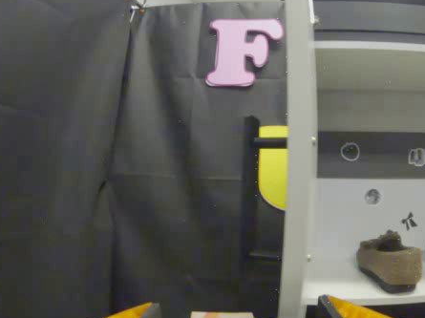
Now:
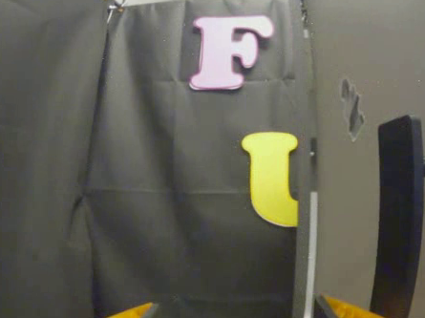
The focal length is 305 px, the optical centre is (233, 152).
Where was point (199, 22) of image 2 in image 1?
[215, 24]
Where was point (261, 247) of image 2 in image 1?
[265, 229]
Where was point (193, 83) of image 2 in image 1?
[209, 80]
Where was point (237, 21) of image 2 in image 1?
[250, 24]
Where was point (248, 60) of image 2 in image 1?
[259, 60]
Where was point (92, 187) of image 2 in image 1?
[115, 172]
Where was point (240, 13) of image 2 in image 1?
[253, 17]
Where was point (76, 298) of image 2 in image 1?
[98, 272]
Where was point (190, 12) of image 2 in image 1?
[207, 14]
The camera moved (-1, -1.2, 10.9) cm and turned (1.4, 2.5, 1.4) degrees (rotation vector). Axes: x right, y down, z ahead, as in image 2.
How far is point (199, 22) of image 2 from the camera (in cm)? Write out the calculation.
Same point in image 1: (215, 24)
Lens distortion: too large to triangulate
Estimated depth: about 114.4 cm
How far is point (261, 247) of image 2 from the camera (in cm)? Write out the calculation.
Same point in image 1: (265, 229)
Lens distortion: too large to triangulate
Estimated depth: about 95.7 cm
